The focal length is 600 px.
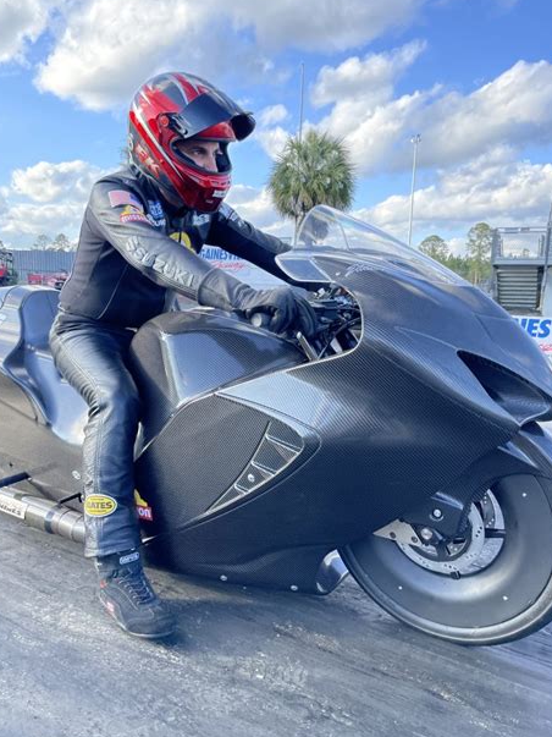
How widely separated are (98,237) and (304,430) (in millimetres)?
1242

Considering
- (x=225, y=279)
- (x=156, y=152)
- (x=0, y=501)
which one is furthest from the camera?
(x=0, y=501)

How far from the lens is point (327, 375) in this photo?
1957 millimetres

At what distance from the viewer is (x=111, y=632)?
7.40 feet

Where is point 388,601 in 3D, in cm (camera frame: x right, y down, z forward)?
(43, 89, 226)

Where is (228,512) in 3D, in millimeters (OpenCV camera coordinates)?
(-171, 524, 2161)

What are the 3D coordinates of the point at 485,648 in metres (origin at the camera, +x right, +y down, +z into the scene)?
(0.79, 1.05, 2.24)

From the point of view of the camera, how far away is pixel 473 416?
1.82m

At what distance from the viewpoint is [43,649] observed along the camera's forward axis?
2138 mm

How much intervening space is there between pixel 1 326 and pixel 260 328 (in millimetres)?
1697

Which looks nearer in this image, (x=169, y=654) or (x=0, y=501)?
(x=169, y=654)

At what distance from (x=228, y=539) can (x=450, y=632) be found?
88 centimetres

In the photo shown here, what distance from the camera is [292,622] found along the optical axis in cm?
236

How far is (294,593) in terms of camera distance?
247cm

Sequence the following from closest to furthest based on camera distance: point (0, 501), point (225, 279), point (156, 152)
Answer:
1. point (225, 279)
2. point (156, 152)
3. point (0, 501)

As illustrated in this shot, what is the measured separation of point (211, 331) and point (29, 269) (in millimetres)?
43556

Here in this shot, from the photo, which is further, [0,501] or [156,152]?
[0,501]

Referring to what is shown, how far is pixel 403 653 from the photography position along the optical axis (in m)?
2.18

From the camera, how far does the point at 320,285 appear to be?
7.60 ft

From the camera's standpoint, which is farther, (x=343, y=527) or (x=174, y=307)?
(x=174, y=307)

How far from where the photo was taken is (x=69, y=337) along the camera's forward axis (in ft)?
8.42

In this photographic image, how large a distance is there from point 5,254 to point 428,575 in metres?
37.1

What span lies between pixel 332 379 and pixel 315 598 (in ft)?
3.70
